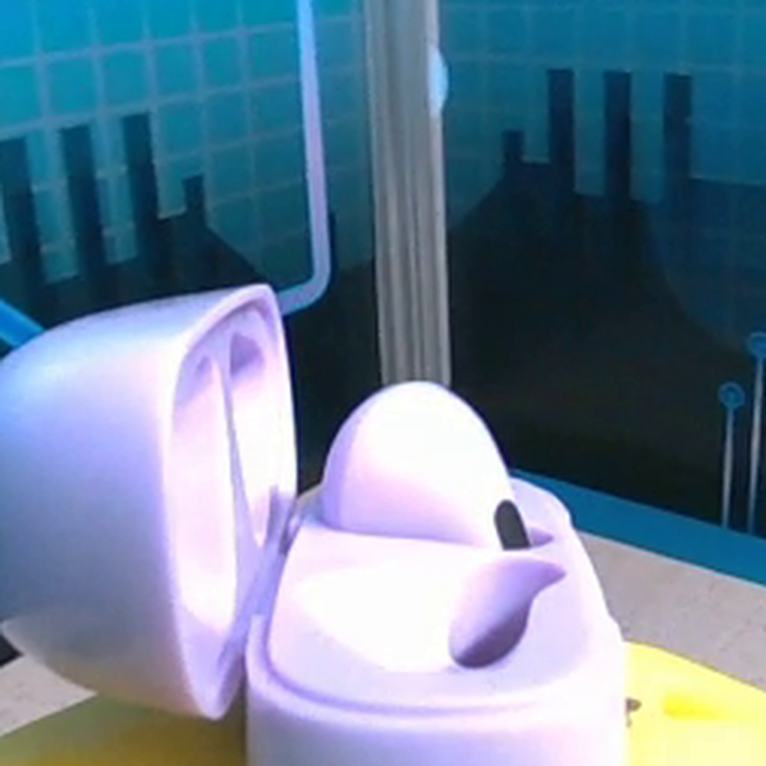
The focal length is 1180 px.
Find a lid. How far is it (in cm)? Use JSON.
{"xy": [125, 464], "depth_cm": 5.7}
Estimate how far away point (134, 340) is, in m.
0.064
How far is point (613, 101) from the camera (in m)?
0.777
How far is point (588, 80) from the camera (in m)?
0.784
